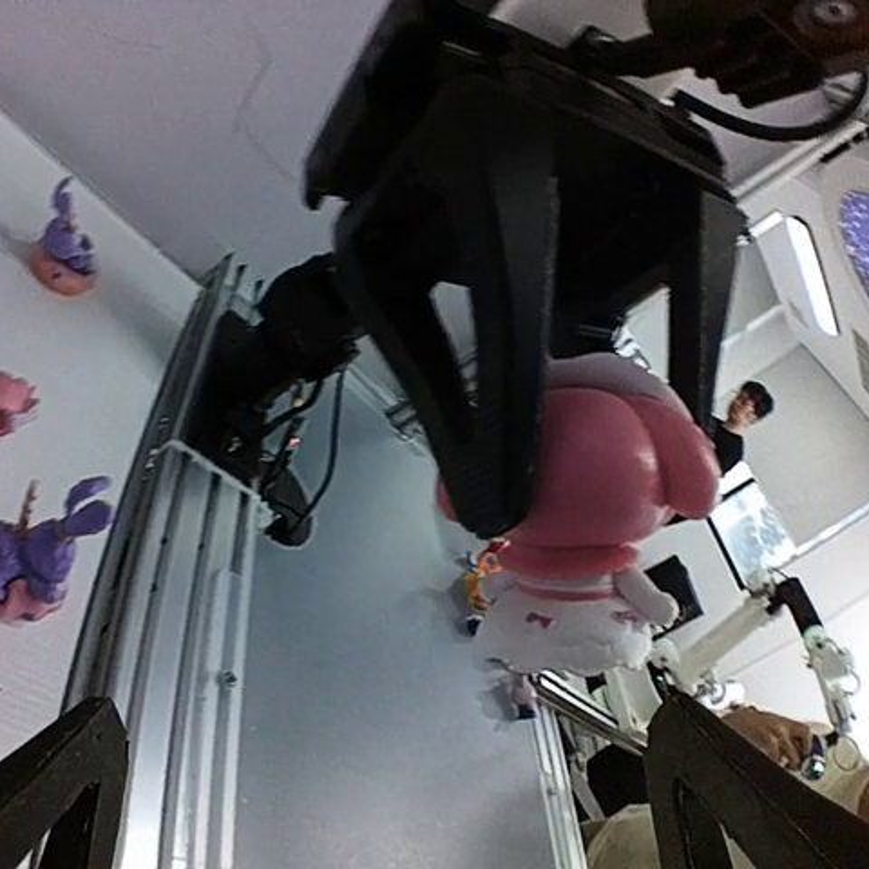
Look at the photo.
In the gripper frame, the vertical correction needed to align with the pink figurine @ [629, 466] is 38 millimeters up.
The lateral correction needed for the toy @ [13, 569] is to the left.
To grasp the pink figurine @ [629, 466], the jaws have to slide right.
